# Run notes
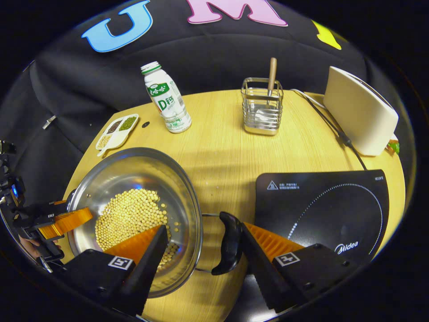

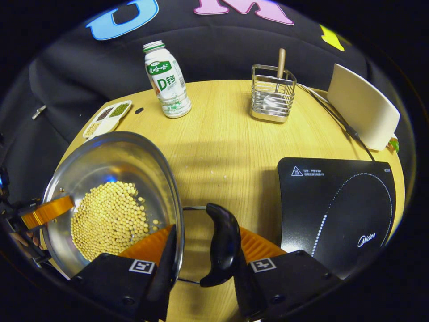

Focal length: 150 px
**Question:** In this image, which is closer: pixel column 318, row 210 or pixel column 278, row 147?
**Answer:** Pixel column 318, row 210.

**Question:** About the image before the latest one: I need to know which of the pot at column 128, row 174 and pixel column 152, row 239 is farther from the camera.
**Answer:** The pot at column 128, row 174.

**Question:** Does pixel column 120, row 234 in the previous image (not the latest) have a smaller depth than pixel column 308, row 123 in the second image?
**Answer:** Yes.

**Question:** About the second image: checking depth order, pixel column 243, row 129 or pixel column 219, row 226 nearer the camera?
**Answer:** Pixel column 219, row 226.

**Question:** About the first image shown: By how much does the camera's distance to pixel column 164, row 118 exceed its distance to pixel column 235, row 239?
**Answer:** Around 184 mm.

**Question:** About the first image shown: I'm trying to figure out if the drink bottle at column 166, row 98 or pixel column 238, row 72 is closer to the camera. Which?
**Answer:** The drink bottle at column 166, row 98.

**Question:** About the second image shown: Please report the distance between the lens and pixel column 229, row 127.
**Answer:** Around 258 mm.

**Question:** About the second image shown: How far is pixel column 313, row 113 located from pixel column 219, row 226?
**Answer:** Around 343 mm.

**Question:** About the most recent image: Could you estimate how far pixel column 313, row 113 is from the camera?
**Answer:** Around 269 mm.

